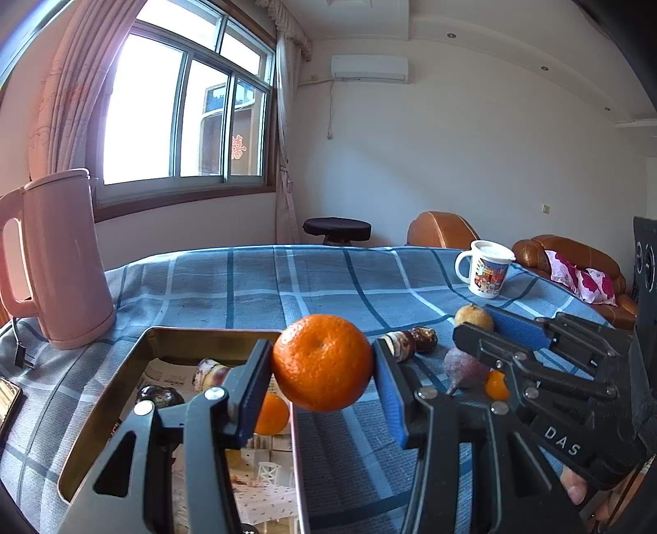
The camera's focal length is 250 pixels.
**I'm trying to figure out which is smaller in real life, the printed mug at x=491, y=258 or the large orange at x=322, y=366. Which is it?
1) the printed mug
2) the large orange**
2

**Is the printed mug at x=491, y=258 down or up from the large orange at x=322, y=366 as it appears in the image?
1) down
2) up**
2

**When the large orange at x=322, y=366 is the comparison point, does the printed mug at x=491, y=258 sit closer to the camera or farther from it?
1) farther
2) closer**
1

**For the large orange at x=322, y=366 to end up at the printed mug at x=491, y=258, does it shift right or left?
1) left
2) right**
2

